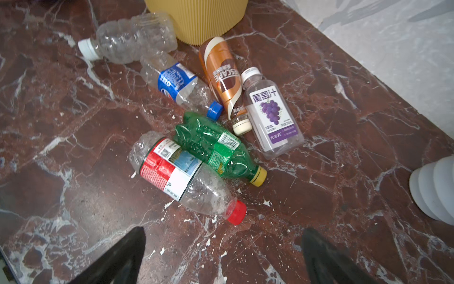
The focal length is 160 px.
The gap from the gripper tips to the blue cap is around 20.9 centimetres.
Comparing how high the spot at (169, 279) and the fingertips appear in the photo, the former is lower.
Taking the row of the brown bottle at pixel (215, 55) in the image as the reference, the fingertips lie below it.
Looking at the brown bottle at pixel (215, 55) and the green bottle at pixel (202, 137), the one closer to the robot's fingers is the green bottle.
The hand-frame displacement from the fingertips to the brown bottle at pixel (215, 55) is 0.6 centimetres to the left, 8.9 centimetres up and 24.3 centimetres forward.
